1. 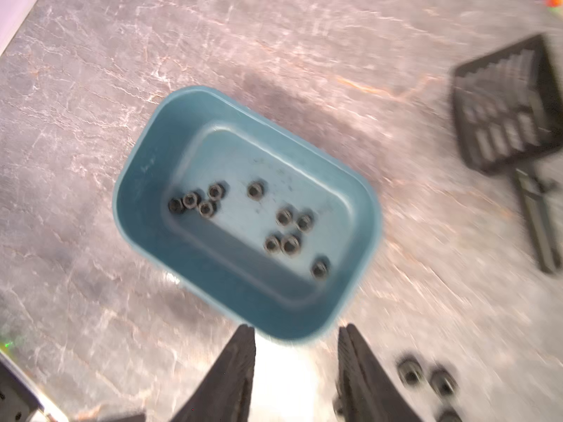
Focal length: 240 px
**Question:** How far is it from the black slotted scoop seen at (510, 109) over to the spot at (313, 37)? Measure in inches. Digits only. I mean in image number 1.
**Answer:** 8.7

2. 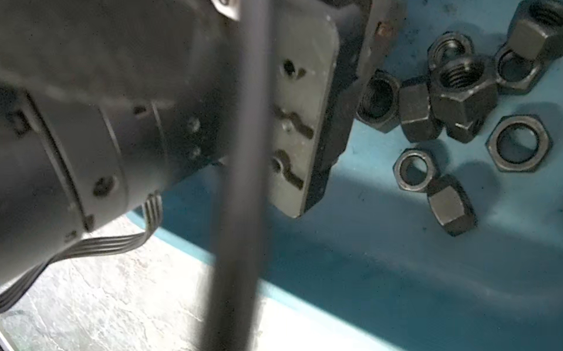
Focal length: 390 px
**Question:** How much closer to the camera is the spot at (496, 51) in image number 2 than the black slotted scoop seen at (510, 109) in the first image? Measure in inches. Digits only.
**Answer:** 2.4

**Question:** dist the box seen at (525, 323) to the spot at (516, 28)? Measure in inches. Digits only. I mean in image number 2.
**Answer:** 4.2

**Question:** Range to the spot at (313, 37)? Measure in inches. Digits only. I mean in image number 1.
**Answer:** 11.0

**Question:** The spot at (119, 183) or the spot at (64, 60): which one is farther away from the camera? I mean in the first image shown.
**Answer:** spot at (64, 60)

